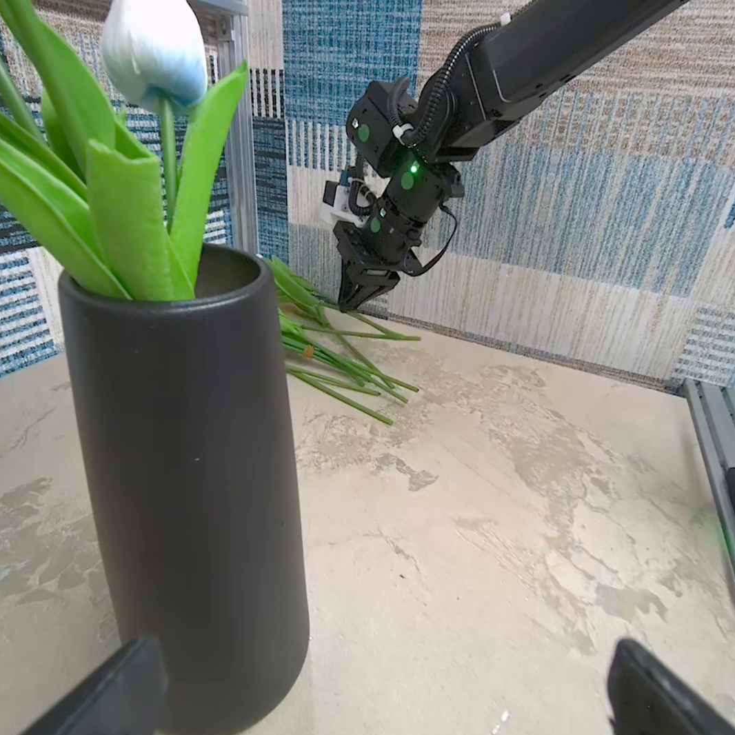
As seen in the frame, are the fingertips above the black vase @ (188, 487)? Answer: No.
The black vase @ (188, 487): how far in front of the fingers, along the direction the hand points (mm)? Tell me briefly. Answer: Along the tool axis, the black vase @ (188, 487) sits beyond the tool tip by 73 millimetres.
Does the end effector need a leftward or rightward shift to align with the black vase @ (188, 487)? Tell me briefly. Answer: Measured against the claw, the black vase @ (188, 487) lies left.
